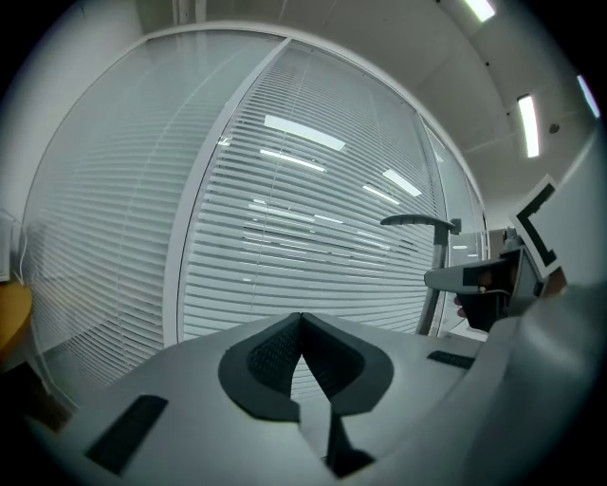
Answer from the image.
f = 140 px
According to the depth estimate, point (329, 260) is 324 millimeters from the camera.
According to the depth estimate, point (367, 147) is 397 millimeters from the camera.
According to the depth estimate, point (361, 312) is 342 millimeters from the camera.
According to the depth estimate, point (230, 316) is 247 millimeters from the camera.
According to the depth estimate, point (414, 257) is 439 millimeters from the camera.
